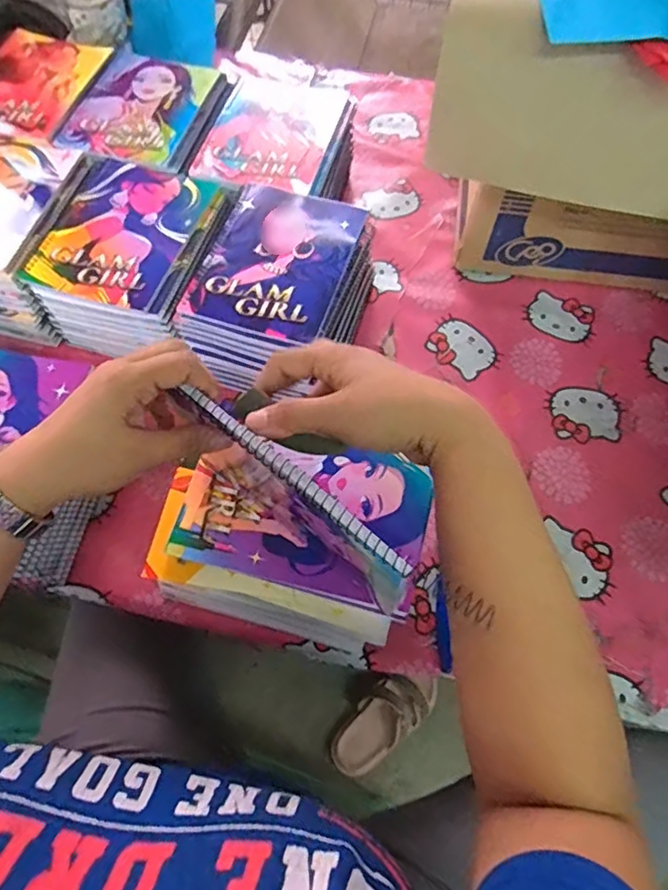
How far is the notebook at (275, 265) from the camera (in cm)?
62.1
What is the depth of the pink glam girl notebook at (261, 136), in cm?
71.4
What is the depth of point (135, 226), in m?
0.638
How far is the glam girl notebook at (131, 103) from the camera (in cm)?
73.8
